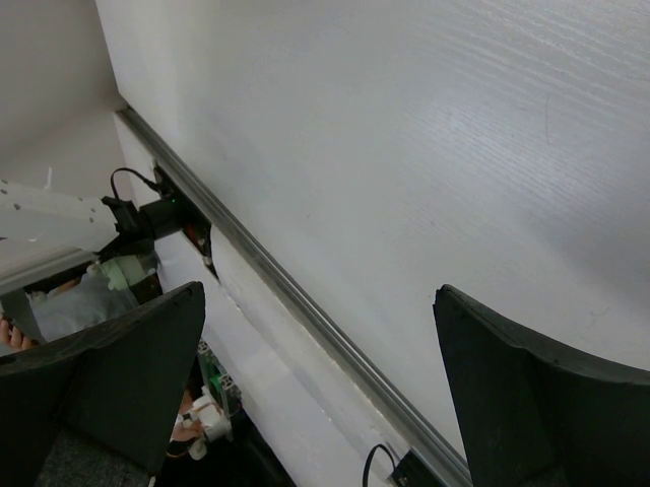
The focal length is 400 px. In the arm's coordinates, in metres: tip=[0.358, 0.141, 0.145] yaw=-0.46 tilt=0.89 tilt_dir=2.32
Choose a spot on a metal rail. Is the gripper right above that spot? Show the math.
Metal rail: pixel (432, 446)
Going straight down, the gripper lands at: (501, 190)
Gap right in the picture ≈ -0.005 m
Gap up in the picture ≈ -0.279 m
Picture right, in the arm's axes = (cos(yaw), sin(yaw)) = (cos(-0.46), sin(-0.46)) = (0.896, -0.444)
Picture up, in the arm's axes = (-sin(yaw), cos(yaw)) = (0.444, 0.896)
Move = gap right × picture right + gap up × picture up = -0.005 × (0.896, -0.444) + (-0.279) × (0.444, 0.896) = (-0.128, -0.248) m
Target = tip + move = (0.358, 0.141) + (-0.128, -0.248) = (0.230, -0.107) m
Length of the move = √((-0.128)² + (-0.248)²) = 0.279 m
Lined up (within 0.02 m)? 0.279 ≥ 0.02, so no
